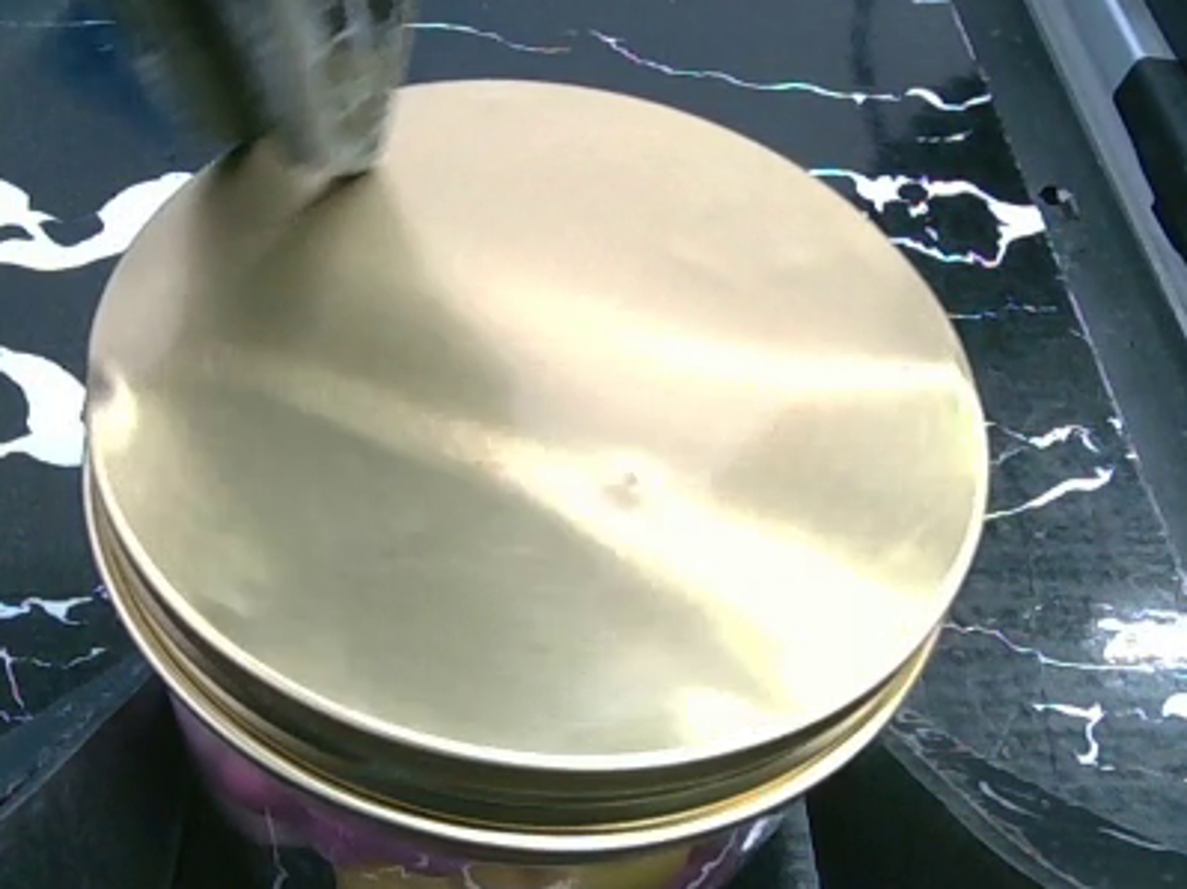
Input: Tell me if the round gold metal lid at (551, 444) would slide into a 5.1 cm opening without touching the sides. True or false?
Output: False
